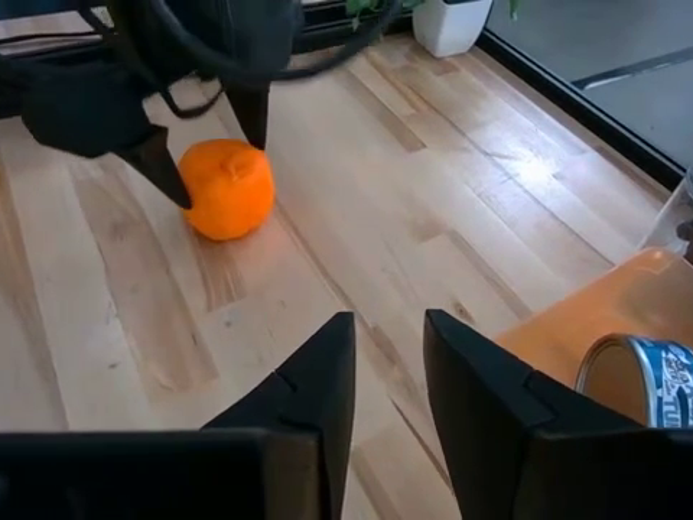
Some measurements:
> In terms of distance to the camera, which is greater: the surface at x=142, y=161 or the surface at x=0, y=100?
surface at x=0, y=100
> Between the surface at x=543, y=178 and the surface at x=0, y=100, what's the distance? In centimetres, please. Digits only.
50.5
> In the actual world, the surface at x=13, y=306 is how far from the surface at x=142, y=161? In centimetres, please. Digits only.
13.9
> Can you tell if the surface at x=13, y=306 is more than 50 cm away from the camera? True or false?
False
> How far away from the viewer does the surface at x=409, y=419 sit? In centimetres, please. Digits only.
29.2
